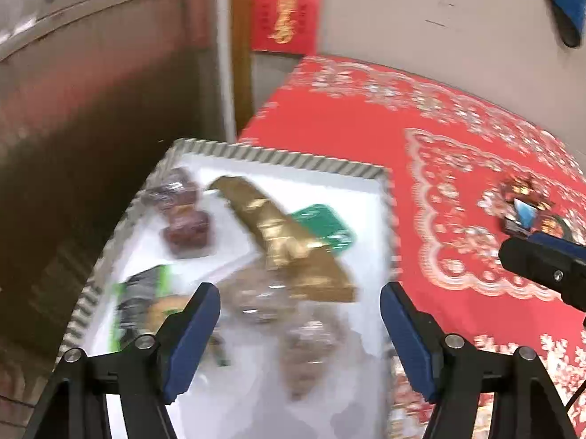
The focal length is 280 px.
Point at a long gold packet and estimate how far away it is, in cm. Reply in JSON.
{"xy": [282, 234], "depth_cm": 18.3}
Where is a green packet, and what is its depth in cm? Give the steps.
Pixel: (326, 225)
Endpoints: (306, 207), (350, 246)
Apparent size = sqrt((350 - 306)^2 + (246 - 207)^2) = 59 px
True size: about 5.3 cm
Depth = focal length * true size / apparent size = 280 * 5.3 / 59 = 25.2 cm
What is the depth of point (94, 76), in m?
0.268
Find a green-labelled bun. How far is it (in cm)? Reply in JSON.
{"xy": [153, 309], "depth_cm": 14.6}
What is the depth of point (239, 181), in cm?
23.3
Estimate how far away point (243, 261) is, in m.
0.224
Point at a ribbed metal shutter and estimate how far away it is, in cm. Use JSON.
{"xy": [68, 136], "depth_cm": 26.0}
